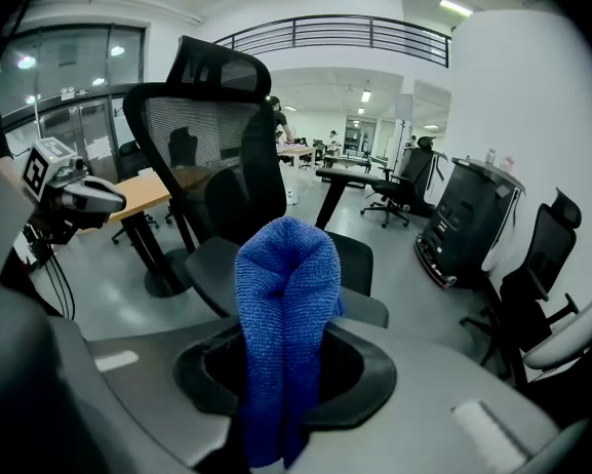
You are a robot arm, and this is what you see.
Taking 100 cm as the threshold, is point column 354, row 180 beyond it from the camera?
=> No.
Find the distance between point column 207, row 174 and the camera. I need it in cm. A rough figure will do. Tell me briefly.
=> The depth of point column 207, row 174 is 36 cm.
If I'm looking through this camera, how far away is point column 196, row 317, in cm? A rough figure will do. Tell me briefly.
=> Along the camera's viewing axis, point column 196, row 317 is 84 cm out.
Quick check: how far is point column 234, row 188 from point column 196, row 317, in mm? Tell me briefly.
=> The 3D distance between point column 234, row 188 and point column 196, row 317 comes to 917 mm.
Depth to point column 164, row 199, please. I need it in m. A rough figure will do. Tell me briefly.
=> Point column 164, row 199 appears at a camera distance of 0.53 m.
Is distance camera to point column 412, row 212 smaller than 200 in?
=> Yes.
